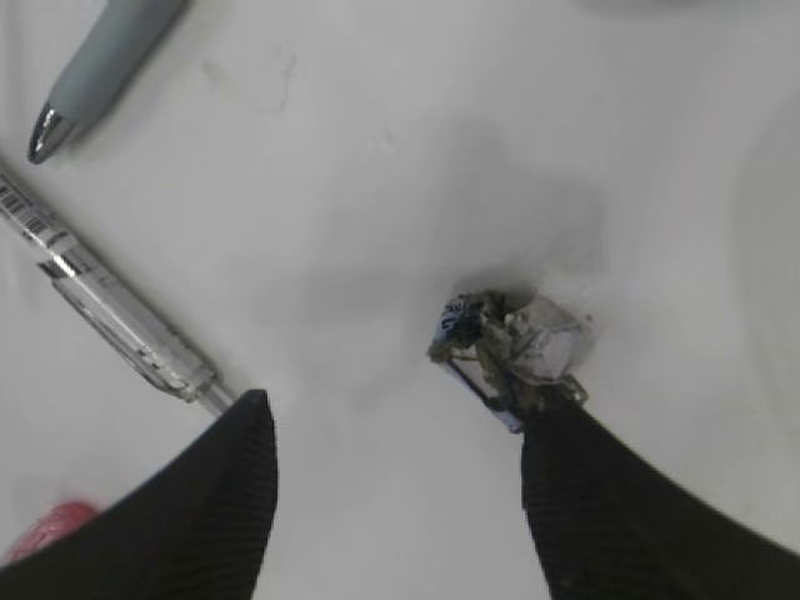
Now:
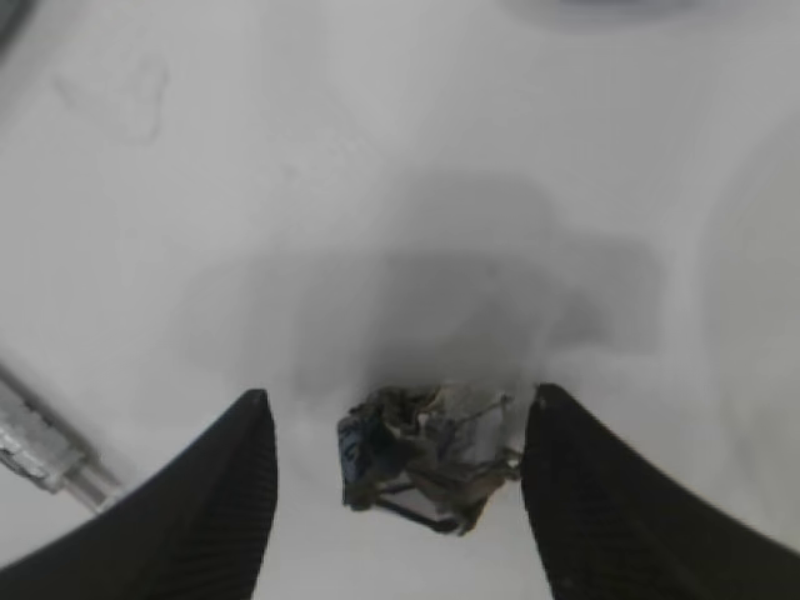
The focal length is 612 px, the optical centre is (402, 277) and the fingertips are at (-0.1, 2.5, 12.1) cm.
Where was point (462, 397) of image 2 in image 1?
[544, 311]
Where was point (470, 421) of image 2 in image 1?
[545, 335]
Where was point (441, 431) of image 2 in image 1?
[522, 335]
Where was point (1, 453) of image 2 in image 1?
[150, 367]
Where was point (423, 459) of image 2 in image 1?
[497, 346]
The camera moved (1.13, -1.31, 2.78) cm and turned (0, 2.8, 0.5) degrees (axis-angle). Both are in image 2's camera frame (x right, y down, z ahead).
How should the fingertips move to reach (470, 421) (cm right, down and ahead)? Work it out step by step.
Same point in image 1: (545, 335)
Lens distortion: small
Without the rotation = (545, 335) rotated by (0, -2.8, -0.5) degrees = (514, 333)
Disparity in y = 333 - 421 = -88 px
Pixels from centre = 333 - 277 = 56 px
Depth = (focal length × move down - pixels from centre × move ahead) / disparity = (612 × (-1.31) - 56 × 2.78) / (-88) = (-801.72 - 155.68) / (-88) = -957.4 / (-88) = 10.9 cm
Right of the camera = (x - centre x) × depth / focal length = (470 - 402) × 10.9 / 612 = 1.2 cm
Down from the camera = (y - centre y) × depth / focal length = (421 - 277) × 10.9 / 612 = 2.6 cm
Offset = (right, down, depth) - fingertips = (1.2, 2.6, 10.9) - (-0.1, 2.5, 12.1) = (1.3, 0.1, -1.2) cm
Between the fingers? yes
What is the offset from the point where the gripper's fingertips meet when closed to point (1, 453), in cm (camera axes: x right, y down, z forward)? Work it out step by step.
Same point in image 1: (150, 367)
Lens distortion: small
Without the rotation = (150, 367) rotated by (0, -2.8, -0.5) degrees = (115, 371)
Disparity in x = 115 - 1 = 114 px
Pixels from centre = 115 - 402 = -287 px
Depth = (focal length × move right - pixels from centre × move ahead) / disparity = (612 × 1.13 - (-287) × 2.78) / 114 = (691.56 - (-797.86)) / 114 = 1489.42 / 114 = 13.1 cm
Right of the camera = (x - centre x) × depth / focal length = (1 - 402) × 13.1 / 612 = -8.6 cm
Down from the camera = (y - centre y) × depth / focal length = (453 - 277) × 13.1 / 612 = 3.8 cm
Offset = (right, down, depth) - fingertips = (-8.6, 3.8, 13.1) - (-0.1, 2.5, 12.1) = (-8.5, 1.3, 1.0) cm
Between the fingers? no
